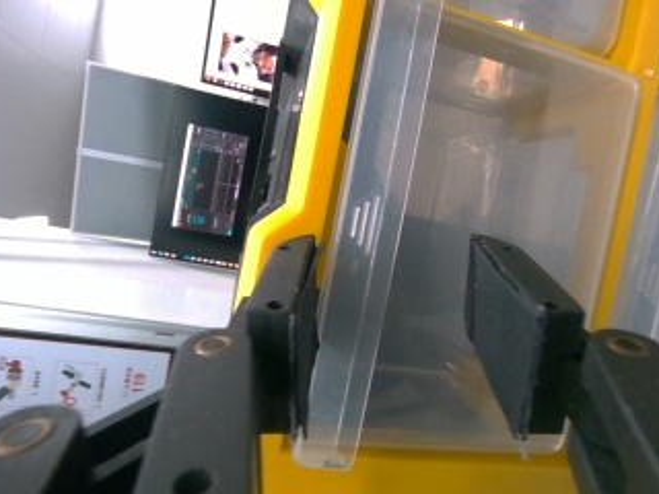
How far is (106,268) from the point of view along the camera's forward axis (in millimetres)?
1316

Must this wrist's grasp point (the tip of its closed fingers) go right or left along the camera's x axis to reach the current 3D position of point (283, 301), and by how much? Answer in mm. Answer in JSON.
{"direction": "left", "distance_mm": 21}

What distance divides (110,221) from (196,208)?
50.0cm

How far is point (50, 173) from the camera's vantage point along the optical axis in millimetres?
3201

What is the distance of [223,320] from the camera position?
126.5cm

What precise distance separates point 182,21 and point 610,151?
12.978 feet

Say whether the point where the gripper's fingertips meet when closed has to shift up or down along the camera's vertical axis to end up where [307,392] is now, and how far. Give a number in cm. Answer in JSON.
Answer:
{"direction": "down", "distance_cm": 1.9}

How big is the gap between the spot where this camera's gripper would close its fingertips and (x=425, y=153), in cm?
3.8

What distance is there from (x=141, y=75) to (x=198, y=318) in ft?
3.649

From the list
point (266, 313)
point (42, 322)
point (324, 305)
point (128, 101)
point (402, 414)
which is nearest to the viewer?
point (266, 313)

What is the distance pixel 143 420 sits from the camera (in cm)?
6.7

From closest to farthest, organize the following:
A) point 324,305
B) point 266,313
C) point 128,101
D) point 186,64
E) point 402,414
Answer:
point 266,313 → point 324,305 → point 402,414 → point 128,101 → point 186,64

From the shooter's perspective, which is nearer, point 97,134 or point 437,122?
point 437,122

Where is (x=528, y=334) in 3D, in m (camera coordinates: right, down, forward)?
(0.034, 0.015, 0.075)

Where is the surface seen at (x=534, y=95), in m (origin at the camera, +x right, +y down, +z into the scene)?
(0.059, -0.043, 0.126)

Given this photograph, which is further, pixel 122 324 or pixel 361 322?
pixel 122 324

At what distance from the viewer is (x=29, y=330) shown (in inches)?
45.80

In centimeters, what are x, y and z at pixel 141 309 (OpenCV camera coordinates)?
(-50.7, 17.0, 122.4)

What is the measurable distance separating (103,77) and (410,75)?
2.023 m

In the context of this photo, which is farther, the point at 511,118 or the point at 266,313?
the point at 511,118

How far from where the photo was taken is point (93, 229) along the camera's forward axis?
1897mm

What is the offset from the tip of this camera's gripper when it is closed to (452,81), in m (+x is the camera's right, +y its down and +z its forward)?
(0.020, -0.053, 0.009)

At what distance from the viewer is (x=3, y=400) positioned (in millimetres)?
1152

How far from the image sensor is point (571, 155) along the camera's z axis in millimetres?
128

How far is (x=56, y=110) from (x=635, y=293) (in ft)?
12.432

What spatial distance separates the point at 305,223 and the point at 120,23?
158.16 inches

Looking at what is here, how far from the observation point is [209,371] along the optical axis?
62mm
